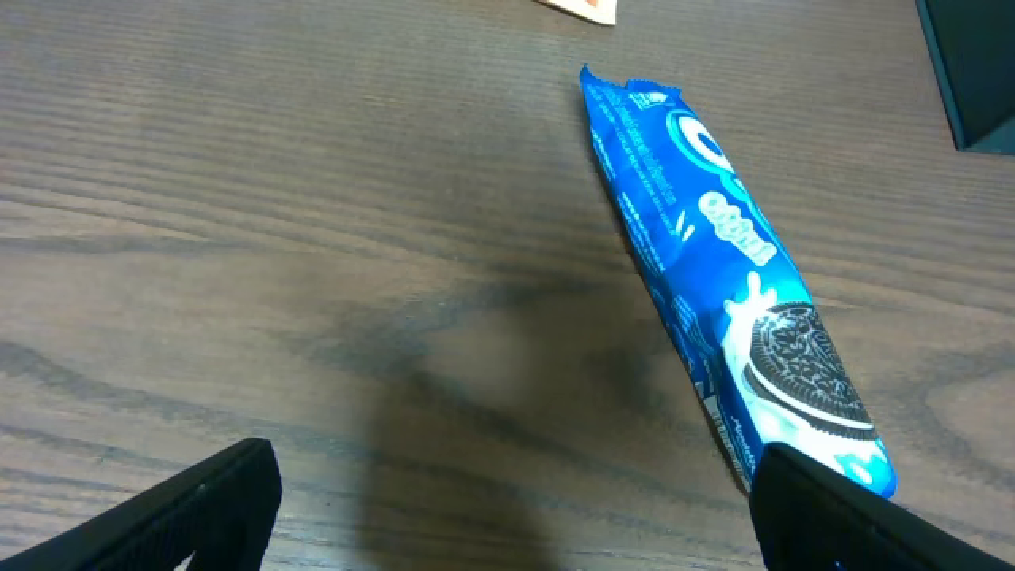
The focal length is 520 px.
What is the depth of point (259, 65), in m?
0.24
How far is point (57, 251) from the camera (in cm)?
20.5
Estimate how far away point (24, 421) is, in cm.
18.2
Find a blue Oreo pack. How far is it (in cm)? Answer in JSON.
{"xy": [777, 394], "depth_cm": 15.6}
